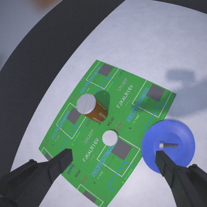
1. How much left-right adjustment before the fingers are lined up with the plate at x=168, y=137?
(a) 16.2 cm right
(b) 16.2 cm left
a
2. Tell me which way, left or right, the TCP should go for the cap at x=110, y=137.
(a) left
(b) right
a
3. How far left/right must the TCP travel to sit in line with the bolt at x=167, y=145?
(a) 15.3 cm right
(b) 15.3 cm left
a
4. Is the can at x=91, y=108 higher or lower than the gripper's aim point in the wrist camera, and by what distance?
(a) 4.0 cm down
(b) 4.0 cm up
b
5. Need the left-right offset of the can at x=91, y=108 wrt the fingertips.
(a) 7.7 cm left
(b) 7.7 cm right
a
